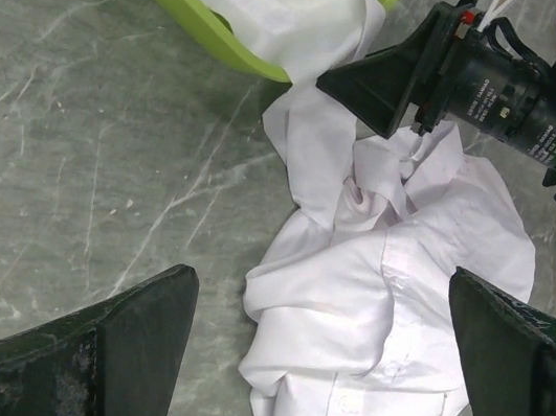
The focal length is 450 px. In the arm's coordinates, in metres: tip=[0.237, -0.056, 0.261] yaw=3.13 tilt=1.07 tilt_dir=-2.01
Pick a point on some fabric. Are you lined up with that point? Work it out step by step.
Fabric: pixel (406, 215)
Where the gripper would land if it went straight down: (135, 251)
Error right in the picture: about 0.248 m
Error up in the picture: about 0.036 m
Picture right, in the arm's axes = (cos(yaw), sin(yaw)) = (cos(3.13), sin(3.13)) = (-1.000, 0.012)
Picture up, in the arm's axes = (-sin(yaw), cos(yaw)) = (-0.012, -1.000)
Move = error right * picture right + error up * picture up = 0.248 * (-1.000, 0.012) + 0.036 * (-0.012, -1.000) = (-0.248, -0.033) m
Target = tip + move = (0.237, -0.056) + (-0.248, -0.033) = (-0.011, -0.089) m
Distance to move = sqrt((-0.248)^2 + (-0.033)^2) = 0.250 m
Lined up (within 0.02 m)? 0.250 >= 0.02, so no
